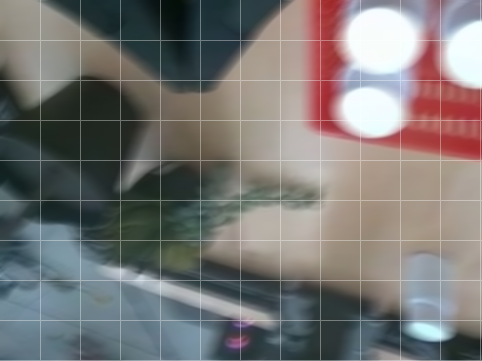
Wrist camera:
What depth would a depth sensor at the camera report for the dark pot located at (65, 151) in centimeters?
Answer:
32.7 centimetres
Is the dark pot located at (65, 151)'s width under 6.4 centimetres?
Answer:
nope
